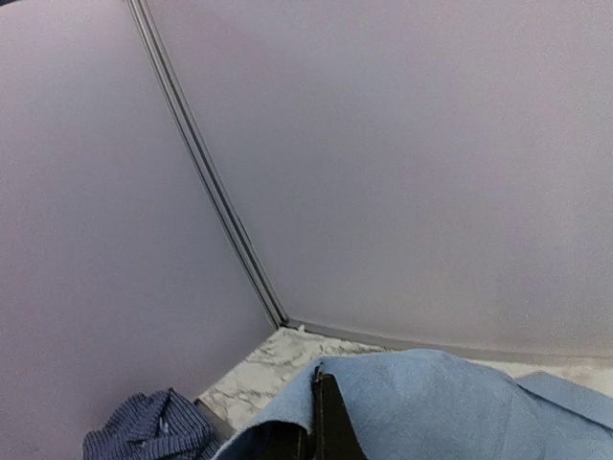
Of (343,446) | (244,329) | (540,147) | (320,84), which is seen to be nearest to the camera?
(343,446)

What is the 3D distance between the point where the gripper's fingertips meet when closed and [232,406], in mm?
508

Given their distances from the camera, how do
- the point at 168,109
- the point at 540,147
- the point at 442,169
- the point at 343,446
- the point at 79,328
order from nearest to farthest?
the point at 343,446 → the point at 540,147 → the point at 442,169 → the point at 79,328 → the point at 168,109

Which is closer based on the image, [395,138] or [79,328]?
[395,138]

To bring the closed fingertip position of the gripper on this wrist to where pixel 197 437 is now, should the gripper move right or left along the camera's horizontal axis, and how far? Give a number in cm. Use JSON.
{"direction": "left", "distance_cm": 13.8}

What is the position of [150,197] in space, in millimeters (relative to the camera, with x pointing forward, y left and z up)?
(617, 297, 61)

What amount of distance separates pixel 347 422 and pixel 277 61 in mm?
472

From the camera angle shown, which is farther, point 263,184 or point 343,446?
point 263,184

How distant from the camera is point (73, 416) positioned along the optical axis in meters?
0.454

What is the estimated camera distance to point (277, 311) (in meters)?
0.764

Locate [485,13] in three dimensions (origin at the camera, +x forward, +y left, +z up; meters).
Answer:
(0.235, -0.179, 0.205)

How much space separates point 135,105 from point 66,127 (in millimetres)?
156

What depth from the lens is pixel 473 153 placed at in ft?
1.035

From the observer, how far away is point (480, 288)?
0.376 metres

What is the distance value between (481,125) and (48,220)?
2.205 feet

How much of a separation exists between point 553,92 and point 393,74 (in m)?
0.178

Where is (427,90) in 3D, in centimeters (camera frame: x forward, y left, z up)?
(31.9, -14.0, 14.9)

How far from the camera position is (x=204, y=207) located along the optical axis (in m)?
0.696

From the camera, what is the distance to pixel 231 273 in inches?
28.54

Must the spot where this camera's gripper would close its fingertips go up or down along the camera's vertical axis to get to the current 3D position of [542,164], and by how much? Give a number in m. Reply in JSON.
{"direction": "up", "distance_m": 0.116}

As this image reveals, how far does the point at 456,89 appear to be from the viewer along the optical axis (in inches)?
11.66

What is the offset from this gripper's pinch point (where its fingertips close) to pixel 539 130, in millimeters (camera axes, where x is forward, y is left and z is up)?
(159, -233, 147)

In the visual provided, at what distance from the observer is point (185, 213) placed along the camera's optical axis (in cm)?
66.5

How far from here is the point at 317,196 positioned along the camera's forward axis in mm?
512

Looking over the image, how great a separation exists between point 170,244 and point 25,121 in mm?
392

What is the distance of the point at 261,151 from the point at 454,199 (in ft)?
1.083

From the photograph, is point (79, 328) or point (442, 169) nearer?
point (442, 169)
